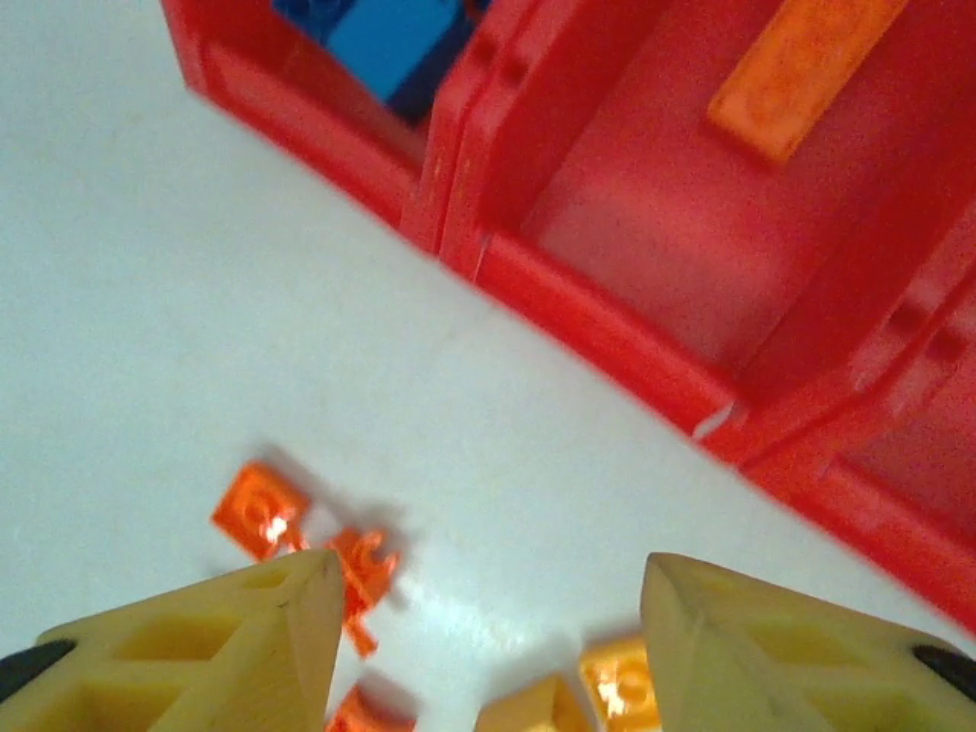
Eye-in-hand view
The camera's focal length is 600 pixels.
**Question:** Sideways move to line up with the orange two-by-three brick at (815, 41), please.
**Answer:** 10.3 centimeters right.

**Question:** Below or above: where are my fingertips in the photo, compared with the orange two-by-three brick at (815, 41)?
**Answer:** Below.

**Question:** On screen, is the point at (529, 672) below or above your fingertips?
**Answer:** Below.

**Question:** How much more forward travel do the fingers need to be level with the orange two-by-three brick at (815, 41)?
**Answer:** 15.0 centimeters.

